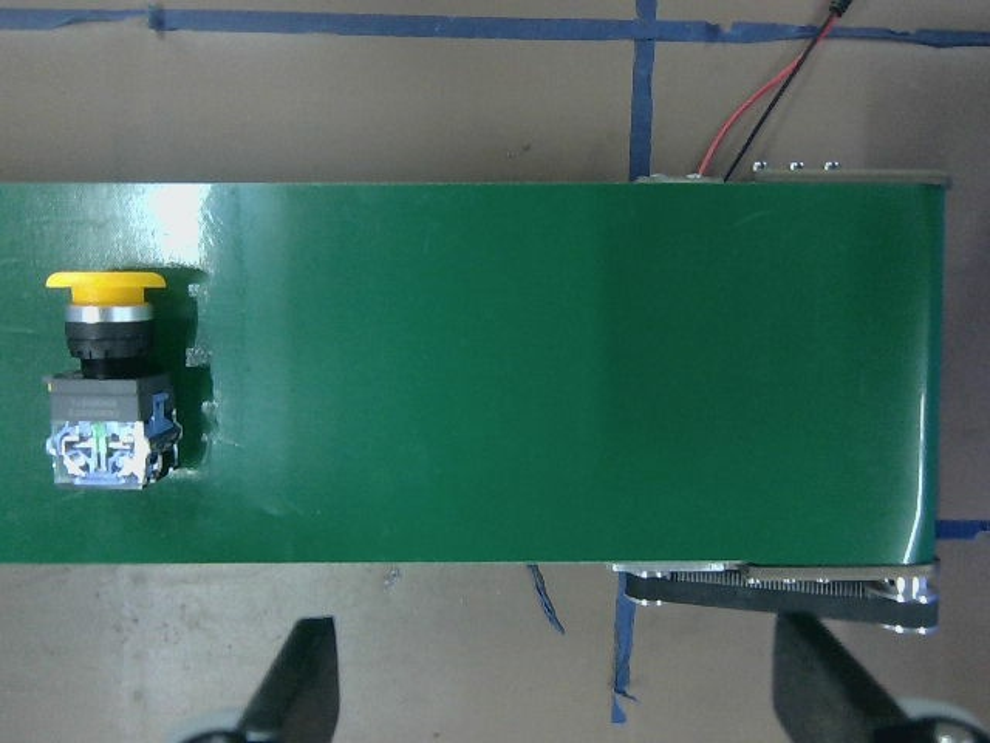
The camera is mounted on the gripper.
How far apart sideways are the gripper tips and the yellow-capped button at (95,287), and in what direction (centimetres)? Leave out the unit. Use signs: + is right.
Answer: -16.2
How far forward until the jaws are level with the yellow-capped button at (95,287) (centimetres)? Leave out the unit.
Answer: 11.5
